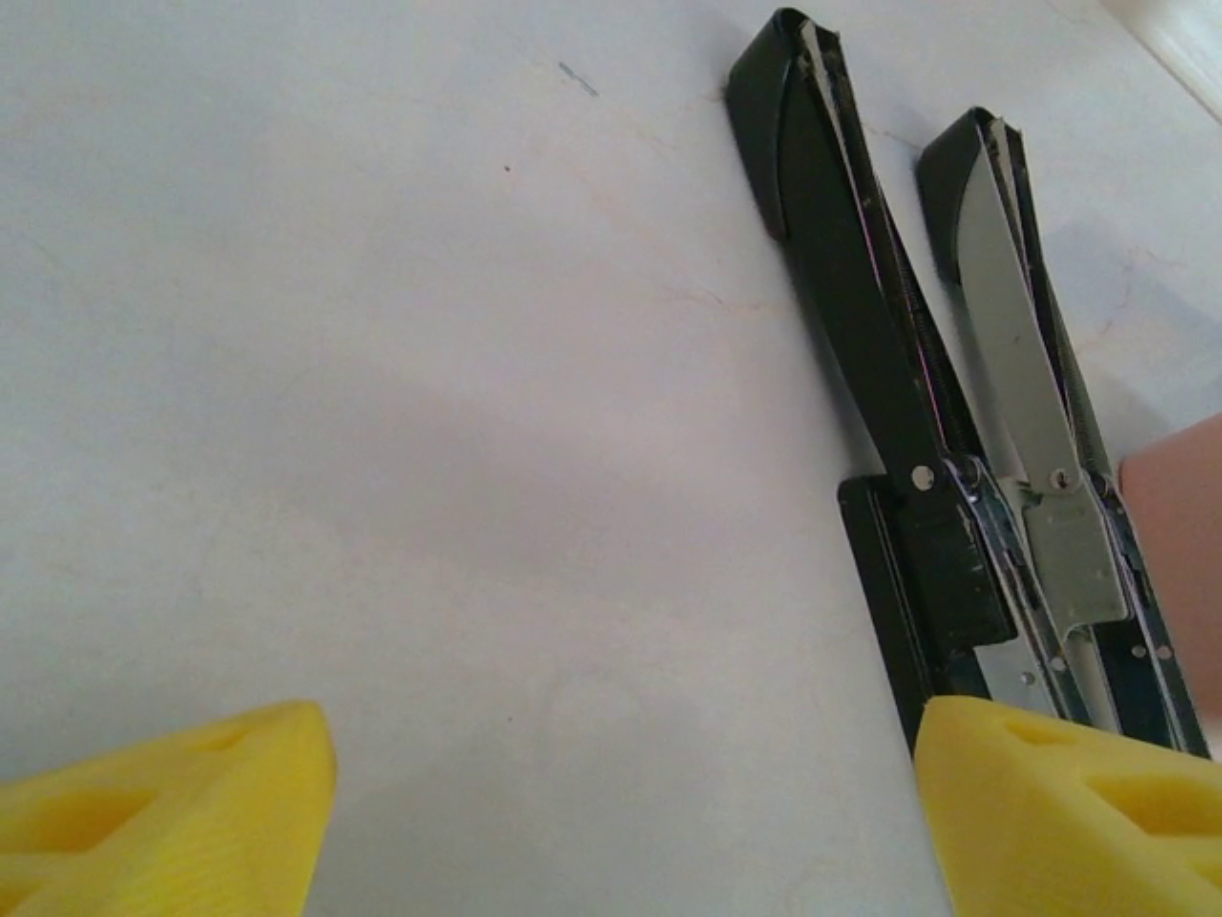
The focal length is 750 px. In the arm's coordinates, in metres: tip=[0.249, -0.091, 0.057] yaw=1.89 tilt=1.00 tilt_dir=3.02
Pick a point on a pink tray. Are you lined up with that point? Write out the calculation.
Pink tray: pixel (1175, 518)
Spot straight below the gripper: (486, 751)
Gap right in the picture ≈ 0.239 m
Gap up in the picture ≈ 0.076 m
Picture right, in the arm's axes = (cos(yaw), sin(yaw)) = (cos(1.89), sin(1.89)) = (-0.314, 0.949)
Picture up, in the arm's axes = (-sin(yaw), cos(yaw)) = (-0.949, -0.314)
Move = gap right · picture right + gap up · picture up = 0.239 · (-0.314, 0.949) + 0.076 · (-0.949, -0.314) = (-0.147, 0.203) m
Target = tip + move = (0.249, -0.091) + (-0.147, 0.203) = (0.102, 0.112) m
Distance to move = √((-0.147)² + 0.203²) = 0.251 m
Lined up (within 0.02 m)? 0.251 ≥ 0.02, so no
